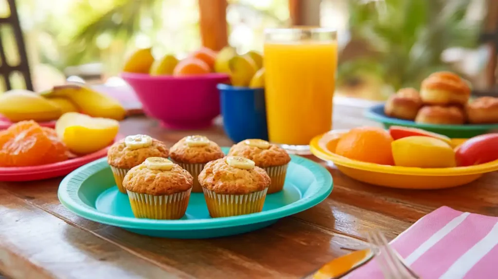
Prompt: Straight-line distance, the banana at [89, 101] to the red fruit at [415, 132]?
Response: About 42.4 centimetres

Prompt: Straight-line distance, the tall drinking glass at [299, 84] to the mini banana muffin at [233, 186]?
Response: About 22.2 centimetres

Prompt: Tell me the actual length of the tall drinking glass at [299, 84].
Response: About 14.1 centimetres

